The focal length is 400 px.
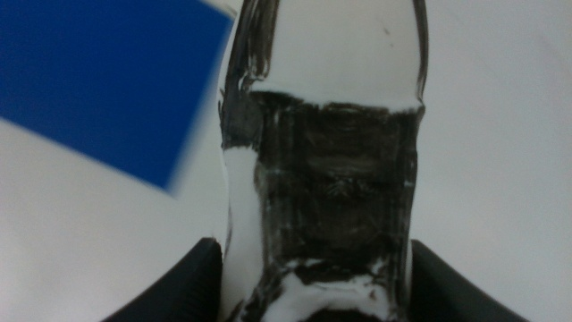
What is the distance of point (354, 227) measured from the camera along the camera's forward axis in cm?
8.6

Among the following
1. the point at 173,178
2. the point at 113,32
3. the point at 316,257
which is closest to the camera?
the point at 316,257

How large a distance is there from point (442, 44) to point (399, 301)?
0.574 ft

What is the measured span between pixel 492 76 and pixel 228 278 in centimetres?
21.9

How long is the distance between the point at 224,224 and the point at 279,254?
157 mm

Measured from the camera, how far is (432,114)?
24.1cm

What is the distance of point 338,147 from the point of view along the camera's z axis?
88mm

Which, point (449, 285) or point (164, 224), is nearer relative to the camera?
point (449, 285)

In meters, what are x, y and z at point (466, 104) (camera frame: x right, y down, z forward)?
(0.111, -0.035, 0.243)

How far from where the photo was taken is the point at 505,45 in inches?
9.38

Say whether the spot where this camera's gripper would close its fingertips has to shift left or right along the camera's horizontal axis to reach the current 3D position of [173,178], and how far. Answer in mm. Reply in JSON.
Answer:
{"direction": "left", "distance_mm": 67}

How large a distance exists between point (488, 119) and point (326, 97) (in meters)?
0.196

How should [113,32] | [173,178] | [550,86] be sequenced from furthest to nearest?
1. [550,86]
2. [173,178]
3. [113,32]

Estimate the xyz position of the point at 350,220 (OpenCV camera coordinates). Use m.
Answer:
(0.015, 0.012, 0.086)

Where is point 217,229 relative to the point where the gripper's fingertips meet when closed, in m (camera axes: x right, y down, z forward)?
(-0.044, 0.007, 0.118)

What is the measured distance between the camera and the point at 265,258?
0.279 feet

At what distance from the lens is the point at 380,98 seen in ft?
0.297

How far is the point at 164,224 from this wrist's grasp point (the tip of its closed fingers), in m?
0.135

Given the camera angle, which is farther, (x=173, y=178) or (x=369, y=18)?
(x=173, y=178)

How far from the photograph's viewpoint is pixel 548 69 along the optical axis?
0.245 metres

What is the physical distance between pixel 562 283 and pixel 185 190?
0.265 m

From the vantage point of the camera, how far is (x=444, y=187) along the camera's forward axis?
0.252 m

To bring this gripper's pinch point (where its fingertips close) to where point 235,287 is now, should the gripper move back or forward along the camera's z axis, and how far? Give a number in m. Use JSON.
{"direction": "back", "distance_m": 0.031}

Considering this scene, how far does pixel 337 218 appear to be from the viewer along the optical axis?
8.6cm

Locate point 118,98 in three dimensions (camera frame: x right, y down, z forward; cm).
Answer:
(-8.5, -3.3, 21.3)

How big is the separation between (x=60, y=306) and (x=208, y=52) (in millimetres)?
168
